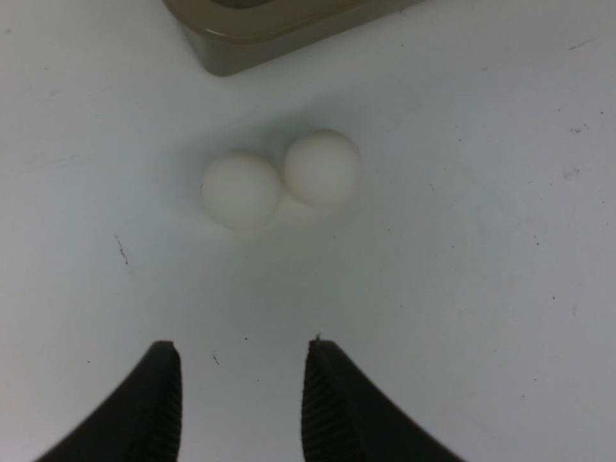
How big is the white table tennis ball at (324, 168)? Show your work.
Actual size: about 4.0 cm
Edge pixels: (283, 168), (361, 168)
Size in the image = 361 - 283 = 78 px
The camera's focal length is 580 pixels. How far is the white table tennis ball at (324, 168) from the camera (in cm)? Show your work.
Depth = focal length * actual size / size in the image = 580 * 4.0 / 78 = 29.7 cm
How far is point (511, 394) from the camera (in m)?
0.307
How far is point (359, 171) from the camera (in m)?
0.299
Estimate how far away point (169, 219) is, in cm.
30.2
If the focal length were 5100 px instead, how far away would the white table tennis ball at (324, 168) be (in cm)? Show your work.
Depth = focal length * actual size / size in the image = 5100 * 4.0 / 78 = 261.5 cm
